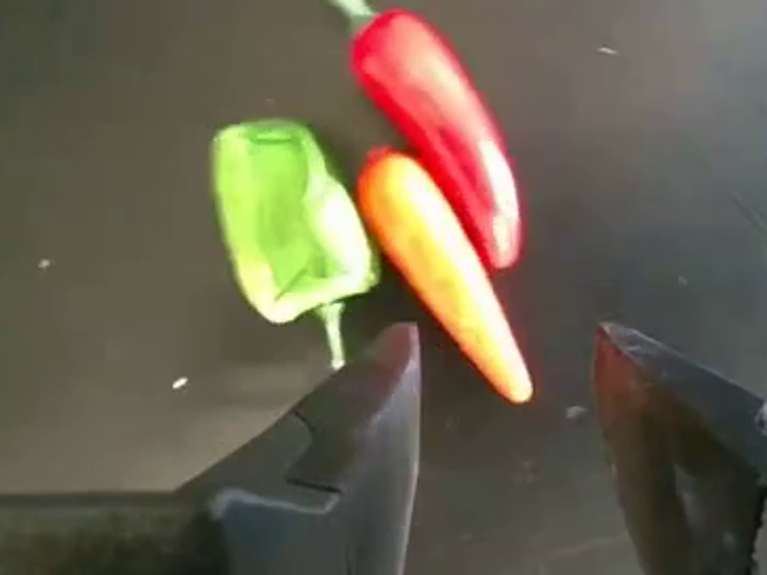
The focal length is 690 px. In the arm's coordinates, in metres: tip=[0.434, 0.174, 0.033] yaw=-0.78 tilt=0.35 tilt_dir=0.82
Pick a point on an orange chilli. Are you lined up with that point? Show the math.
Orange chilli: pixel (443, 272)
Spot straight below the gripper: (510, 326)
Error right in the image ≈ -0.013 m
Error up in the image ≈ 0.011 m
Image right, in the arm's axes = (cos(yaw), sin(yaw)) = (cos(-0.78), sin(-0.78)) = (0.711, -0.703)
Image up, in the arm's axes = (-sin(yaw), cos(yaw)) = (0.703, 0.711)
Move = error right × image right + error up × image up = -0.013 × (0.711, -0.703) + 0.011 × (0.703, 0.711) = (-0.002, 0.017) m
New position = tip + move = (0.434, 0.174) + (-0.002, 0.017) = (0.432, 0.191) m
Distance to move = √((-0.002)² + 0.017²) = 0.017 m
Lined up (within 0.02 m)? 0.017 < 0.02, so yes
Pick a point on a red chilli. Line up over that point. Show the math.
Red chilli: pixel (441, 133)
Spot straight below the gripper: (510, 326)
Error right in the image ≈ -0.014 m
Error up in the image ≈ 0.037 m
Image right, in the arm's axes = (cos(yaw), sin(yaw)) = (cos(-0.78), sin(-0.78)) = (0.711, -0.703)
Image up, in the arm's axes = (-sin(yaw), cos(yaw)) = (0.703, 0.711)
Move = error right × image right + error up × image up = -0.014 × (0.711, -0.703) + 0.037 × (0.703, 0.711) = (0.016, 0.036) m
New position = tip + move = (0.434, 0.174) + (0.016, 0.036) = (0.450, 0.210) m
Distance to move = √(0.016² + 0.036²) = 0.039 m
Lined up before moving (within 0.02 m)? 0.039 ≥ 0.02, so no
